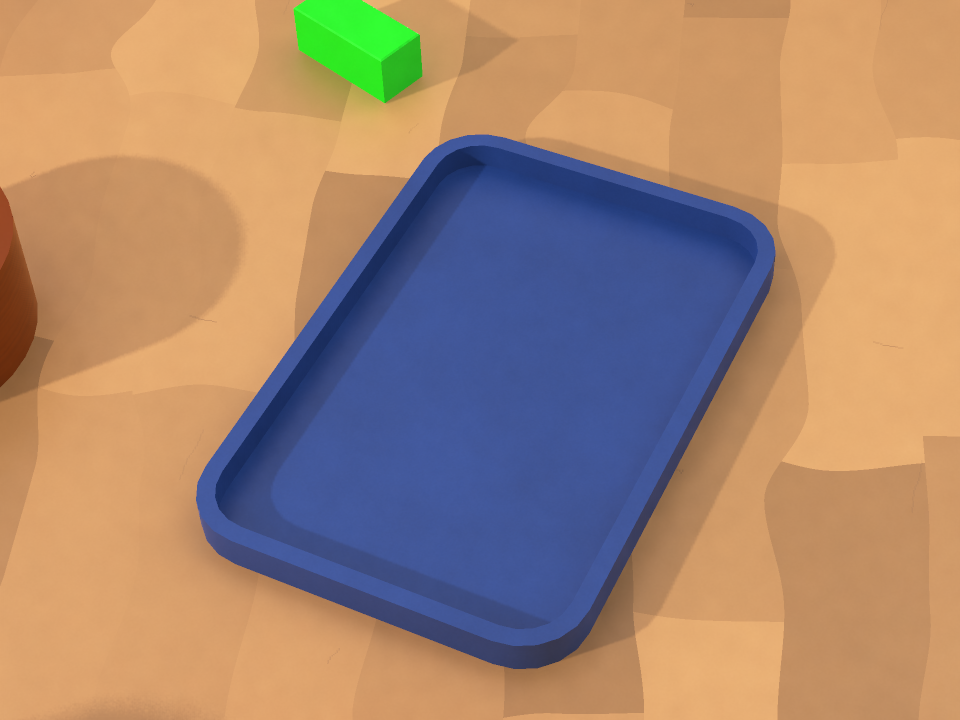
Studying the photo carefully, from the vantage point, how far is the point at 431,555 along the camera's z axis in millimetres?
733

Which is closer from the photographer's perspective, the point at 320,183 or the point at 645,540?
the point at 645,540

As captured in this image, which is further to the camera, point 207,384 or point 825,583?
point 207,384

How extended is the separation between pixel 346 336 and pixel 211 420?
6.2 centimetres

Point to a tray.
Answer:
[491,399]

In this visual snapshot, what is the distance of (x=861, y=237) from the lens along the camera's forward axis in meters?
0.83

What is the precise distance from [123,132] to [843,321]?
315mm

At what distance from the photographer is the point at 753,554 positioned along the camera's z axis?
73.2 cm

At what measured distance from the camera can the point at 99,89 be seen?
2.976 ft

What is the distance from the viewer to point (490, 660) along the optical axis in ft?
2.31

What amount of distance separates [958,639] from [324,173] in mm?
328

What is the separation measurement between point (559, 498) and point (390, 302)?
0.383 ft

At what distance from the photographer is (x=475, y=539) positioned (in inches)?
29.01

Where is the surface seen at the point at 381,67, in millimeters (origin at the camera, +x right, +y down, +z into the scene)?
(-42, -123, 878)

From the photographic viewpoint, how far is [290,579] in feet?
2.38

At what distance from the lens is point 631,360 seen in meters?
0.79

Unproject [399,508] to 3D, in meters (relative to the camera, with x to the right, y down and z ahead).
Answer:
(-0.029, 0.053, 0.747)

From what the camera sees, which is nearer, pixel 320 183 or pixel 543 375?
pixel 543 375
